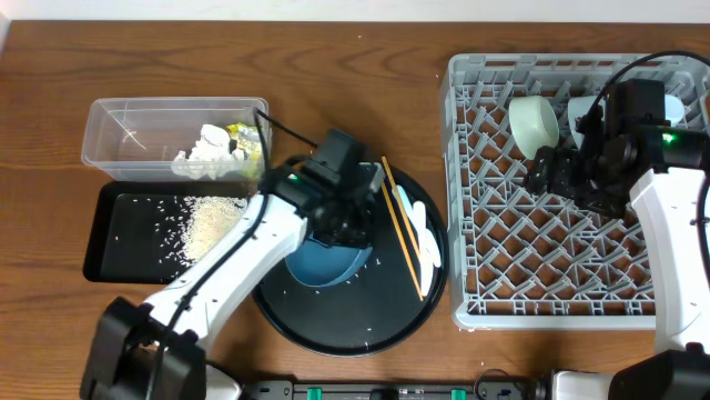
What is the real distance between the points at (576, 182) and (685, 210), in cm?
20.0
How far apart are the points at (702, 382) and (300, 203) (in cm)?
38.6
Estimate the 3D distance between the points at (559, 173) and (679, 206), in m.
0.21
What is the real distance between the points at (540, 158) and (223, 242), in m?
0.45
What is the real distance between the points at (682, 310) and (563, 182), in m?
0.28
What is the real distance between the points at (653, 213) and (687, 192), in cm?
3.4
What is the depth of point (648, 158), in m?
0.49
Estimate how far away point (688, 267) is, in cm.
43.9
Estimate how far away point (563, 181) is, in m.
0.68
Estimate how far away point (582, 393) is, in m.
0.60
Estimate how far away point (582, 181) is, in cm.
64.7
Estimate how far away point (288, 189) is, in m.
0.55
